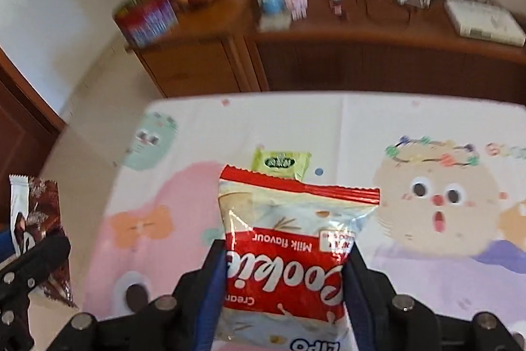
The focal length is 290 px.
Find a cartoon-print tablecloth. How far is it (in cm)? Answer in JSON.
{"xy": [450, 272], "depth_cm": 27.2}
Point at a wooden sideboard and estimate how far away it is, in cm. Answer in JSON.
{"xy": [378, 51], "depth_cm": 102.0}
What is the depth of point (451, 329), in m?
0.06
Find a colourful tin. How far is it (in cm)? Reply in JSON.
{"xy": [145, 19], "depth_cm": 90.6}
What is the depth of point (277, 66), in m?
1.22
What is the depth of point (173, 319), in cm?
6.8
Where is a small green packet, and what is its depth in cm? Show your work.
Pixel: (281, 160)
Endpoints: (253, 158), (307, 167)
Size in pixels = √((307 − 253)² + (167 − 158)²) = 55 px
True size ≈ 7.2 cm
Depth = focal length × true size / size in pixels = 290 × 7.2 / 55 = 38.0 cm
